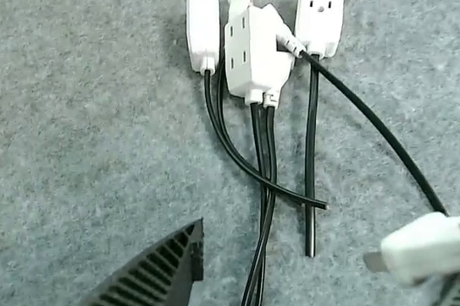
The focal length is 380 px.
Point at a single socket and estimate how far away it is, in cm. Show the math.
Location: (320, 16)
Opposite edges: (296, 18), (342, 22)
Apparent span = √((342 − 296)² + (22 − 18)²) = 46 px
Physical span ≈ 3.0 cm
Depth = focal length × physical span / apparent span = 380 × 3.0 / 46 = 24.8 cm
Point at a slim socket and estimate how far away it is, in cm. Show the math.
Location: (202, 24)
Opposite edges: (185, 30), (219, 30)
Apparent span = 219 − 185 = 34 px
Physical span ≈ 2.1 cm
Depth = focal length × physical span / apparent span = 380 × 2.1 / 34 = 23.5 cm
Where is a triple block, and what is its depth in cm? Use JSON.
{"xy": [254, 50], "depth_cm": 22.2}
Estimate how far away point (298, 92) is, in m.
0.246
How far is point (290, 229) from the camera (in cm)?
21.2
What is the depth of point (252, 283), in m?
0.195
